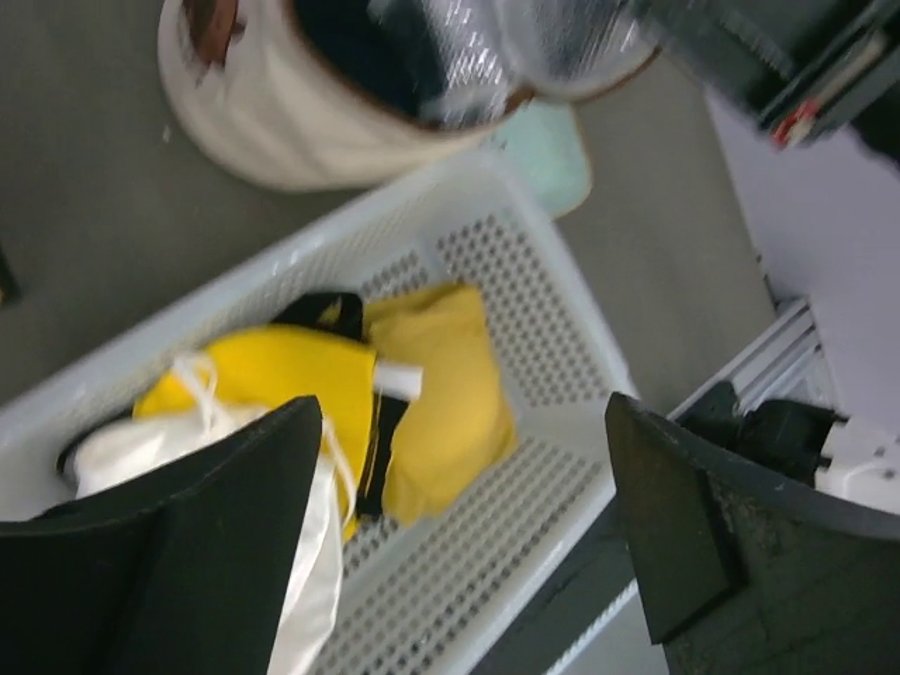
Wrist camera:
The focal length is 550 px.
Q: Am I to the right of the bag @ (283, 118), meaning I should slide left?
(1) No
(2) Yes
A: 2
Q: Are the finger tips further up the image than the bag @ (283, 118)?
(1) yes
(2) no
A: 2
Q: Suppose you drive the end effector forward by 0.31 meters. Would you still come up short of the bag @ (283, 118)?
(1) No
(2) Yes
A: 1
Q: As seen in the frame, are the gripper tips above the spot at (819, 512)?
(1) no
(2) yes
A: 2
